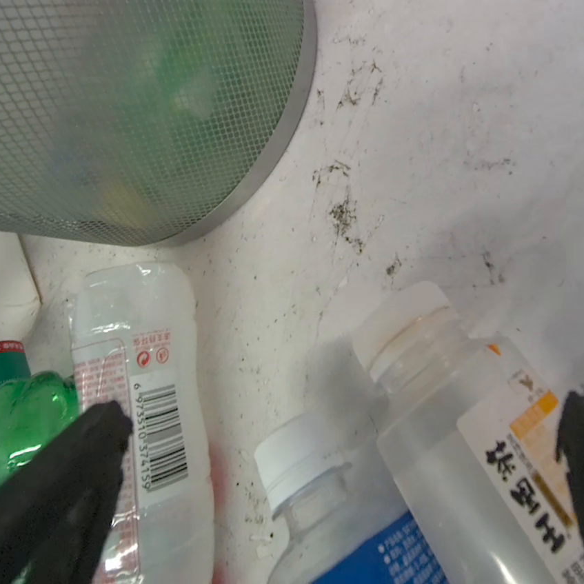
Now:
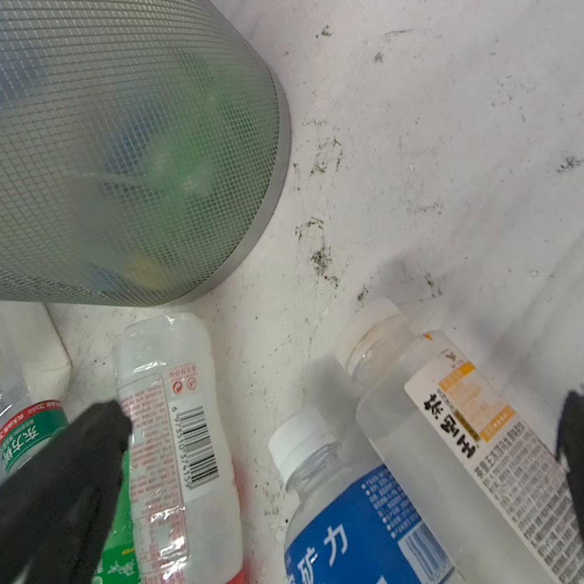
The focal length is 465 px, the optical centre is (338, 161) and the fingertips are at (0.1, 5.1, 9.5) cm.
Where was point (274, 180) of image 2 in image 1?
[289, 109]
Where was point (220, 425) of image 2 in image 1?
[198, 406]
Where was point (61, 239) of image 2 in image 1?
[17, 153]
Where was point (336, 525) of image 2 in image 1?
out of view
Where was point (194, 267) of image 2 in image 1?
[182, 206]
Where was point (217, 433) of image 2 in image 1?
[192, 418]
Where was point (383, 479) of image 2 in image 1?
[409, 538]
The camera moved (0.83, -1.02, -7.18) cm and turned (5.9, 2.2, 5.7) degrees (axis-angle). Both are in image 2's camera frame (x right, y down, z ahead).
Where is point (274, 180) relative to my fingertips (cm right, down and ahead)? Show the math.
Match in image 1: (289, 109)
Lens distortion: small, but non-square pixels can throw off triangulation
Estimated depth ≈ 33.0 cm
Right of the camera = (x − centre x) × depth / focal length = (274 − 338) × 33.0 / 465 = -4.5 cm
Down from the camera = (y − centre y) × depth / focal length = (180 − 161) × 33.0 / 465 = 1.3 cm
From the fingertips = (right, down, depth) − fingertips = (-4.5, 1.3, 33.0) − (0.1, 5.1, 9.5) = (-4.6, -3.8, 23.5) cm
Would closing now pinch that exact spot? no
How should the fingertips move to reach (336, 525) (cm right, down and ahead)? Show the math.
Match in image 1: out of view, so can't triangulate
Estimated depth ≈ 19.0 cm
Right of the camera ≈ -0.1 cm
Down from the camera ≈ 13.9 cm
From the fingertips = (right, down, depth) − fingertips = (-0.1, 13.9, 19.0) − (0.1, 5.1, 9.5) = (-0.2, 8.8, 9.5) cm
Would closing now pinch that exact spot? no
